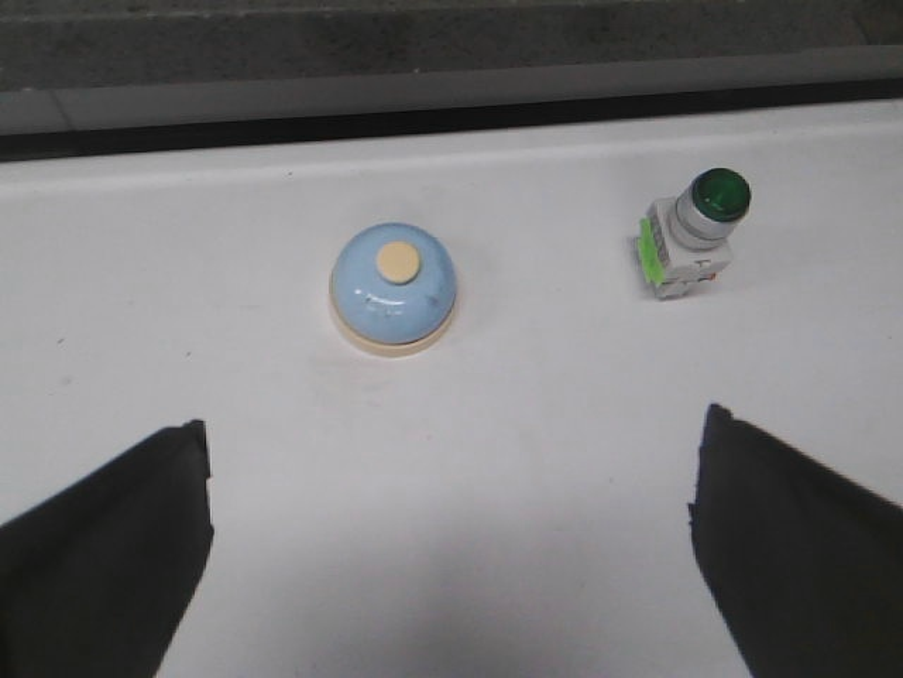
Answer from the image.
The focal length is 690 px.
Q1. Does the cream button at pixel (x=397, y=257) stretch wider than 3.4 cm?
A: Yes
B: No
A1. B

